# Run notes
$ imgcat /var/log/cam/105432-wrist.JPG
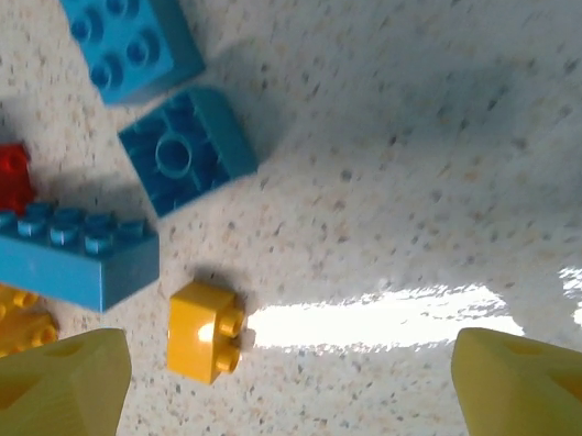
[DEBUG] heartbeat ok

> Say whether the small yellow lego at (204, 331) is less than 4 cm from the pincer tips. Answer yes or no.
No.
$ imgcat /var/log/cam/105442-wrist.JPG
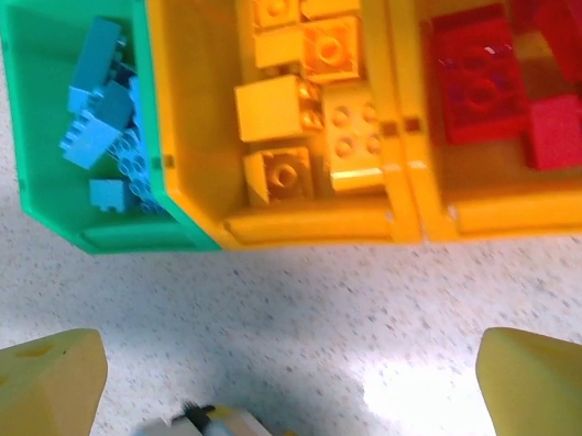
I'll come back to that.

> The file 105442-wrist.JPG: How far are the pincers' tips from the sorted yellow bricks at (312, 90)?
About 18 cm.
